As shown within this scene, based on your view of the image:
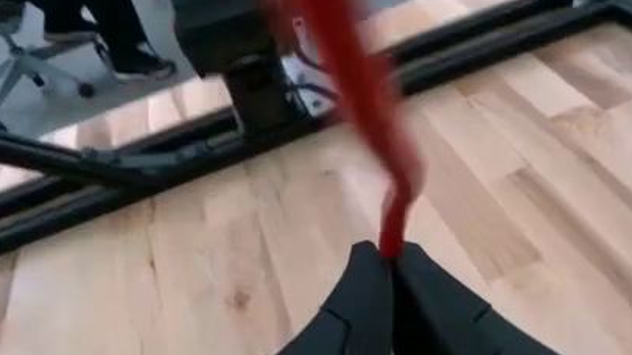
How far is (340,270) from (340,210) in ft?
0.19

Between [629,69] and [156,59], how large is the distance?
2287 millimetres

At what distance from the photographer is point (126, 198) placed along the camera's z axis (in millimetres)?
481

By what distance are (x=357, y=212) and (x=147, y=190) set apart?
0.677 ft

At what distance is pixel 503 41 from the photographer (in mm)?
501

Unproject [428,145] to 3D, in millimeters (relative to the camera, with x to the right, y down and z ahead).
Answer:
(100, -28, 443)

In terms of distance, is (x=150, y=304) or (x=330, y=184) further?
(x=330, y=184)

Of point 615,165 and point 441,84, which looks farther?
point 441,84

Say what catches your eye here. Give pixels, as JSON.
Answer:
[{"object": "red cord", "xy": [358, 80]}]

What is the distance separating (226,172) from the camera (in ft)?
1.59

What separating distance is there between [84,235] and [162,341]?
16.0 cm

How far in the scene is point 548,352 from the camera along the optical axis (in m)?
0.06

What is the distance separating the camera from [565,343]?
290 mm

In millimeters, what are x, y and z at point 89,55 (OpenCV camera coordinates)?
(-1202, -651, 2739)

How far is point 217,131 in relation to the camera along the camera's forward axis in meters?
0.52

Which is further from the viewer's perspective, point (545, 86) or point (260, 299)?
point (545, 86)

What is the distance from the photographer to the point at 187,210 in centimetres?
45.9

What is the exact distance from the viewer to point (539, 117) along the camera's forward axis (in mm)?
433
